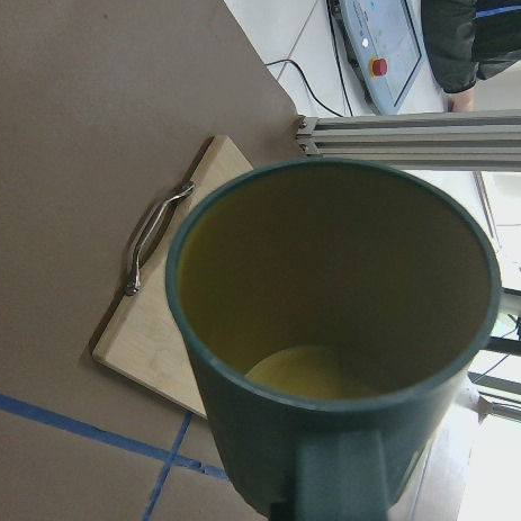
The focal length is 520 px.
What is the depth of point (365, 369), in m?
0.176
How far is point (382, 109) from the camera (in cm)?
96.2
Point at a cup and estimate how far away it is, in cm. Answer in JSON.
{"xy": [325, 388], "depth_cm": 17.4}
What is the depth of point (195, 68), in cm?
48.5
